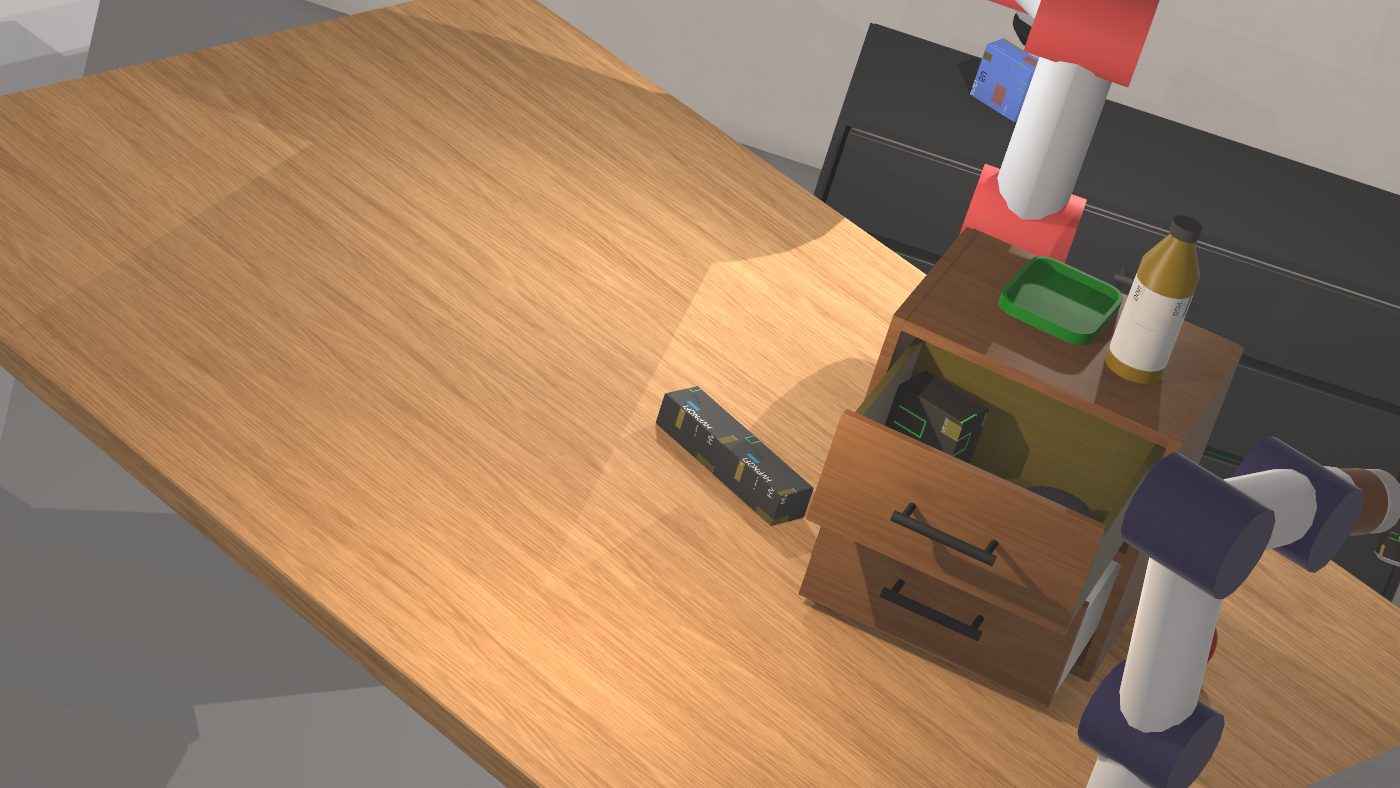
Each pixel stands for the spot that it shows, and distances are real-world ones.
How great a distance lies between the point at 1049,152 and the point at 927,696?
713mm

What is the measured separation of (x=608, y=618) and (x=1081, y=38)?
85.7cm

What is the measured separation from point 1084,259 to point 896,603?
148.8cm

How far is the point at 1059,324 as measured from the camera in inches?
177.25

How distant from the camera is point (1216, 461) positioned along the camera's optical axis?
594.7 cm

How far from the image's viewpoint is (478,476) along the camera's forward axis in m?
4.562

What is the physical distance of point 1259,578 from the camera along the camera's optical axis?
15.763 ft

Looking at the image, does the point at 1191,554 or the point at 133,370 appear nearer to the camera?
the point at 1191,554

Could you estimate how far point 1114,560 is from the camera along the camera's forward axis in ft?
14.691

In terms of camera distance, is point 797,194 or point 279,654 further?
point 279,654

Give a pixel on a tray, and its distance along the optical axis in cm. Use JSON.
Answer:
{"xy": [1060, 300], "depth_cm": 456.7}

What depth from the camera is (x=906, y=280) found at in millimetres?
5147

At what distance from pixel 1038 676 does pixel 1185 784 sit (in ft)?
0.959

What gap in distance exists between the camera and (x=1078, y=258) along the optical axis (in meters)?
5.838

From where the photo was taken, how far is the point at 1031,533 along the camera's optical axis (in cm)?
427.7

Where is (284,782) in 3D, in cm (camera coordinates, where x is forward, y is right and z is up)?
(554.9, -51.2, -47.9)

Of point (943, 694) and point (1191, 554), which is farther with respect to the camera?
point (943, 694)

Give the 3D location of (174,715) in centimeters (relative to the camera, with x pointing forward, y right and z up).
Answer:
(560.3, -65.4, -40.0)
